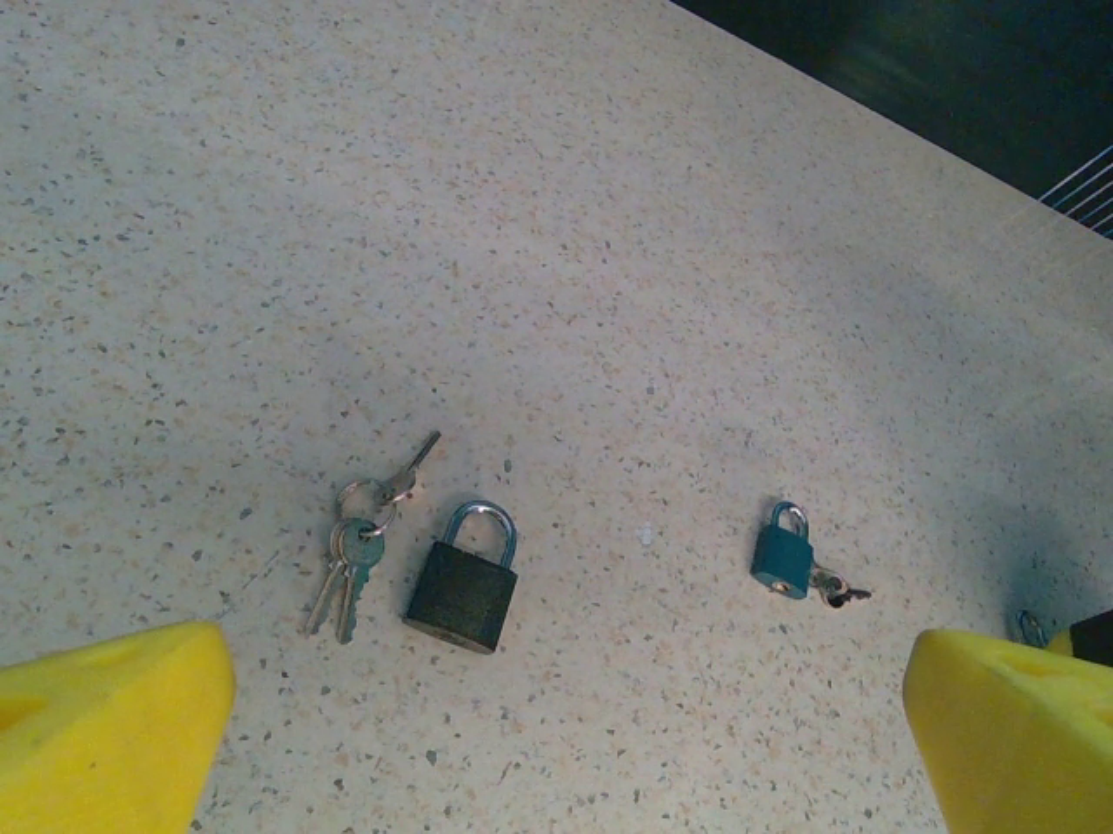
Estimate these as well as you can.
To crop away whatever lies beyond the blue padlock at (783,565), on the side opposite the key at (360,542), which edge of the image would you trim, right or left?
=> Right.
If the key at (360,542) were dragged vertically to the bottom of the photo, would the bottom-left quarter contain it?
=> Yes.
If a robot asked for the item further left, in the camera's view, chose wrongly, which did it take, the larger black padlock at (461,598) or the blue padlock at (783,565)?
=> The blue padlock.
